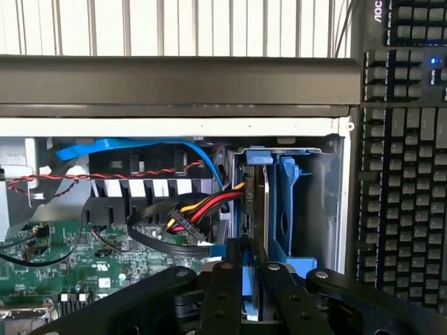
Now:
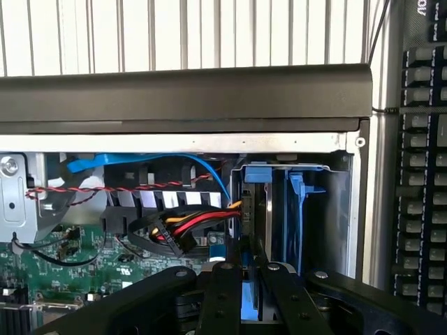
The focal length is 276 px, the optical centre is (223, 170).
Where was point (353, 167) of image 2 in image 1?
[344, 149]
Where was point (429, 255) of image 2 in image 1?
[385, 230]
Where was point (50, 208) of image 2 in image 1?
[41, 197]
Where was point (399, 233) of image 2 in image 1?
[361, 213]
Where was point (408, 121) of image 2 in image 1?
[368, 114]
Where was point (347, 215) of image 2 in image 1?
[335, 193]
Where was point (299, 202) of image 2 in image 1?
[291, 183]
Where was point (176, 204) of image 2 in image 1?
[166, 193]
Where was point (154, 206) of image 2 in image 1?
[143, 195]
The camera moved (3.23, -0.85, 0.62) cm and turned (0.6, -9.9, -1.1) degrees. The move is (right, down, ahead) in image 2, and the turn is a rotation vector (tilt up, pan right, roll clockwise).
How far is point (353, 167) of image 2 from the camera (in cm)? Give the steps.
Match in image 1: (344, 149)
Lens distortion: small
Corrected for the turn = (344, 149) rotated by (-0.6, 9.9, 1.1) degrees = (406, 153)
Parallax in x = 406 - 353 = 53 px
Pixels from centre = 406 - 223 = 183 px
Depth = (focal length * move right - pixels from centre * move ahead) / parallax = (276 * 3.23 - 183 * 0.62) / 53 = (891.48 - 113.46) / 53 = 778.02 / 53 = 14.7 cm
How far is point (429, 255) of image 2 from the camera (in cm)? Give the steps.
Match in image 1: (385, 230)
Lens distortion: small
Corrected for the turn = (385, 230) rotated by (-0.6, 9.9, 1.1) degrees = (456, 245)
Parallax in x = 456 - 429 = 27 px
Pixels from centre = 456 - 223 = 233 px
Depth = (focal length * move right - pixels from centre * move ahead) / parallax = (276 * 3.23 - 233 * 0.62) / 27 = (891.48 - 144.46) / 27 = 747.02 / 27 = 27.7 cm
